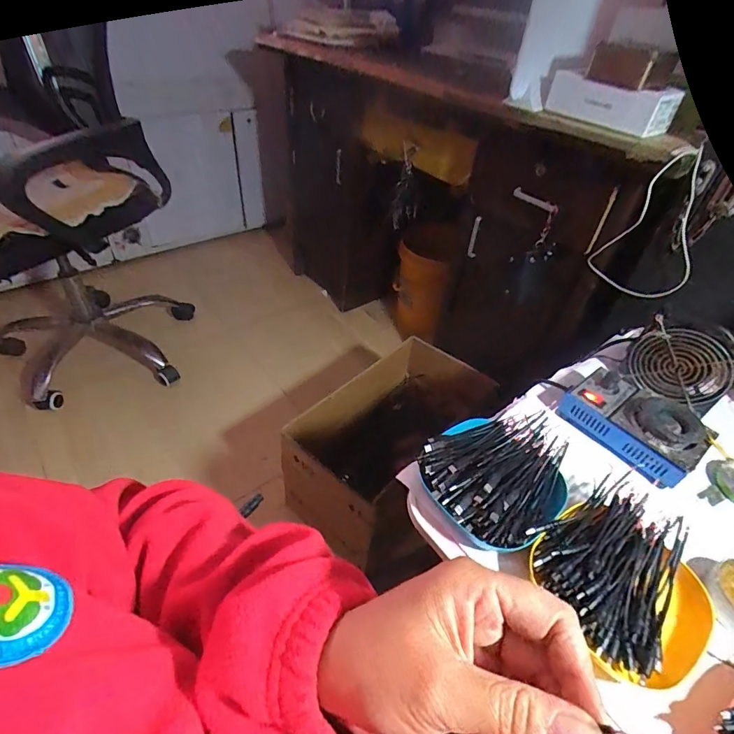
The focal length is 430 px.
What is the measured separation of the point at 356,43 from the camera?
1229 millimetres

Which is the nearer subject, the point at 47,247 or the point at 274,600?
the point at 274,600

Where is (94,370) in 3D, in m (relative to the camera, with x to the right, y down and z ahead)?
(-0.794, 0.011, 1.237)

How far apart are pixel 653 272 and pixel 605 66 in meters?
0.328

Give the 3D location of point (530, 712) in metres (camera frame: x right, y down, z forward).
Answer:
(0.061, 0.129, 0.159)

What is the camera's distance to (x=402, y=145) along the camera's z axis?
1.116m

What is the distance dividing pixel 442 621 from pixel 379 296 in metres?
1.438

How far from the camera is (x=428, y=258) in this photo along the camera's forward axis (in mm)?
1322

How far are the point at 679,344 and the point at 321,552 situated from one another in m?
0.555

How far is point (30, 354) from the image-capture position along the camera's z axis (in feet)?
3.925

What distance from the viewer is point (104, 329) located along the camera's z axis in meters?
1.139

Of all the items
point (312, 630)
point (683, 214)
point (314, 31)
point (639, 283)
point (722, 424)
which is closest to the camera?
point (312, 630)

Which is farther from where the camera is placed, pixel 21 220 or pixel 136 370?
pixel 136 370

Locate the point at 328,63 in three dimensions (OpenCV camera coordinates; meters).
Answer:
(-0.110, -0.859, 1.205)

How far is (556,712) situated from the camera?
160 millimetres

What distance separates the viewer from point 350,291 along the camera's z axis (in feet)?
5.250

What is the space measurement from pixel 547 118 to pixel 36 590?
0.811 meters

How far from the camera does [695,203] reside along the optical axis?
631 mm

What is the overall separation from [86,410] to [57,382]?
11.5cm

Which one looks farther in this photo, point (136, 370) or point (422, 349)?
point (136, 370)

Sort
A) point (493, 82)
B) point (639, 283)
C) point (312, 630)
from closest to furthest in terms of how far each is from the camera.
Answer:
1. point (312, 630)
2. point (639, 283)
3. point (493, 82)

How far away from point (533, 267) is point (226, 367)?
0.930 meters

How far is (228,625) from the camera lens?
196 mm
